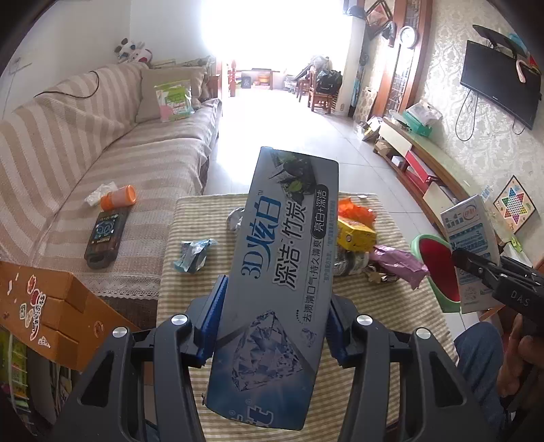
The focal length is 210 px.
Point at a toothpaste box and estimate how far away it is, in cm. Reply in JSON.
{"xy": [267, 355], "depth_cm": 7.7}
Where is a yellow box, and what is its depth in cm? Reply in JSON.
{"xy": [356, 237], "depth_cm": 31.4}
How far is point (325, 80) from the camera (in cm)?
230.5
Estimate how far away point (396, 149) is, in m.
1.496
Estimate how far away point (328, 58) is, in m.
2.363
